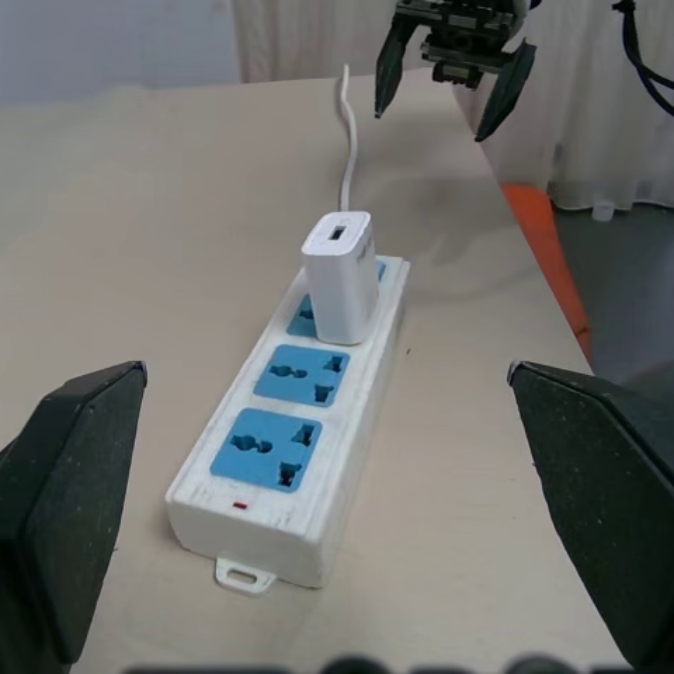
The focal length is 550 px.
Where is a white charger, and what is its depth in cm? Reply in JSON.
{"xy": [339, 246], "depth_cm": 22.5}
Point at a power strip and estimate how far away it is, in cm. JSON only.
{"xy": [261, 492], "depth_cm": 19.6}
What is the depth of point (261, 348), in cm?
25.6
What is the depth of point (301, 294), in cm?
28.4
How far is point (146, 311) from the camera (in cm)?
34.5
